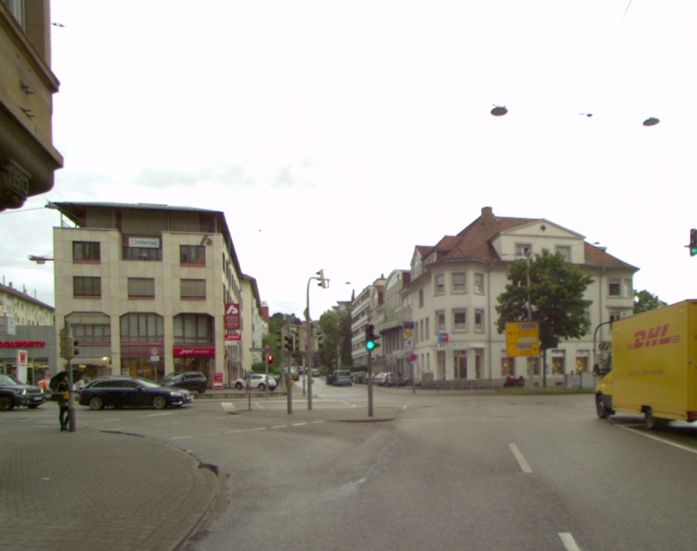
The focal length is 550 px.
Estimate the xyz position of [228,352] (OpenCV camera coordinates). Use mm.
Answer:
(-10652, 7275, 51785)

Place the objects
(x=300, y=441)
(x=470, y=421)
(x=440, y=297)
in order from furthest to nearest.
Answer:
1. (x=440, y=297)
2. (x=470, y=421)
3. (x=300, y=441)

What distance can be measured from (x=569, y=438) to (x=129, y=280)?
46.6 meters

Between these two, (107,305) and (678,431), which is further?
(107,305)

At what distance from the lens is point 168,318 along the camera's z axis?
5101 centimetres

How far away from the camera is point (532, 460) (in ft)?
28.5

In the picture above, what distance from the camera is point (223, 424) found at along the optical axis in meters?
17.8

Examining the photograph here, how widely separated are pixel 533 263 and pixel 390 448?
108ft

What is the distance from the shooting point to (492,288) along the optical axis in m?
48.4

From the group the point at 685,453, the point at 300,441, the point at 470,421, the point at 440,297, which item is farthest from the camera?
the point at 440,297

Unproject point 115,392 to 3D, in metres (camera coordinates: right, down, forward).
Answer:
(-9.92, 5.19, 24.73)

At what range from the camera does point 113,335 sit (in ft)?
165

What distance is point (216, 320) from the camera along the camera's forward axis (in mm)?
55267

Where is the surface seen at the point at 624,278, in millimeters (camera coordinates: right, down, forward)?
(26231, 105, 49703)

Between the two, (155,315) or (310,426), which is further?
(155,315)

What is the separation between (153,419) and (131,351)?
1269 inches

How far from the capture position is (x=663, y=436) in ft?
35.9

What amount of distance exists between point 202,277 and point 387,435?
41286 mm

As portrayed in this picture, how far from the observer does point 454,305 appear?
47.5 m

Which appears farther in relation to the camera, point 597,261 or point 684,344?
point 597,261

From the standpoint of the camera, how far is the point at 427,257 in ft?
181

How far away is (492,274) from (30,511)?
45.3 meters

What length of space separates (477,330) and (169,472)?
4000 centimetres
